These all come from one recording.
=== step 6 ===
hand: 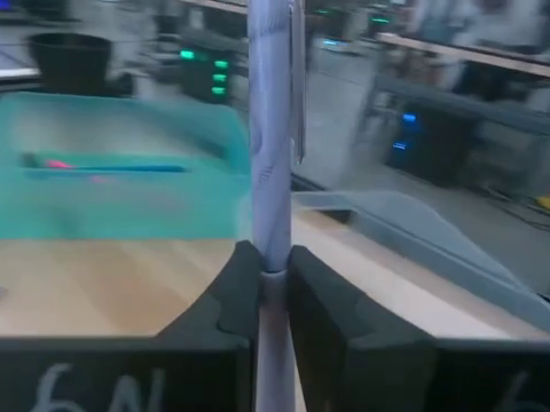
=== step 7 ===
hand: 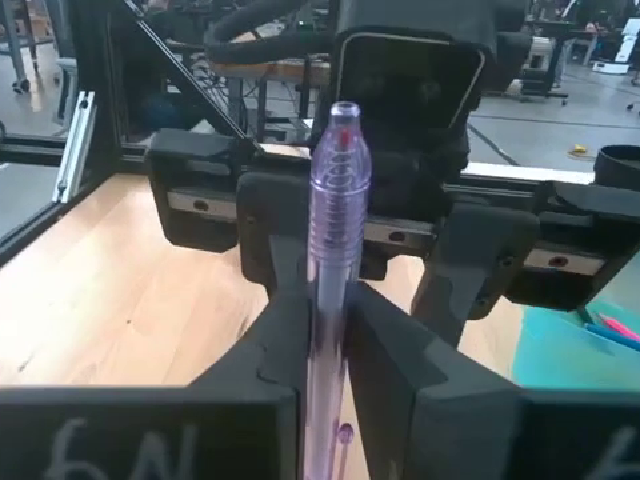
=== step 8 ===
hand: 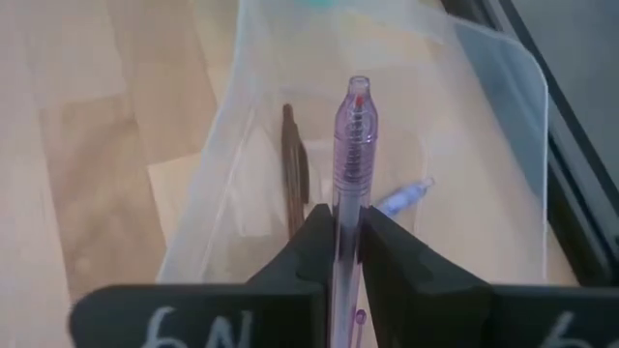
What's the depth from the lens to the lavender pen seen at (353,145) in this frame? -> 0.08 m
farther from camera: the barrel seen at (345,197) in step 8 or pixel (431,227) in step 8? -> pixel (431,227) in step 8
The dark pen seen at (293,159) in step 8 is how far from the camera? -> 0.20 m
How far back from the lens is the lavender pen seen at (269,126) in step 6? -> 0.09 m
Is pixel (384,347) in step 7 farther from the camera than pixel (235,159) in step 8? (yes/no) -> no
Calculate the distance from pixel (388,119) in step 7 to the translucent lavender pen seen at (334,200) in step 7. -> 0.09 m
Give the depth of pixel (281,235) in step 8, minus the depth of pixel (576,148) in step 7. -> -3.11 m
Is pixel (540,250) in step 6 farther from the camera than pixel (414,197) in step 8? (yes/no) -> yes
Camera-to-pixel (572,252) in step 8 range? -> 0.22 m
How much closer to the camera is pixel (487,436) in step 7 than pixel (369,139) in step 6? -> 3.17 m
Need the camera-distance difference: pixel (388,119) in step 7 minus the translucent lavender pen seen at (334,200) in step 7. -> 0.08 m
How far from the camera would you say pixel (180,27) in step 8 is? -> 0.21 m
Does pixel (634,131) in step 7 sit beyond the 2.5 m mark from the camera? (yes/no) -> yes
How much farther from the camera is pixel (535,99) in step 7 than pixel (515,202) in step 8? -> 4.52 m
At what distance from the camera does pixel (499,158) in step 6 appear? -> 2.92 m
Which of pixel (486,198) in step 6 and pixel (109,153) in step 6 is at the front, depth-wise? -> pixel (109,153) in step 6
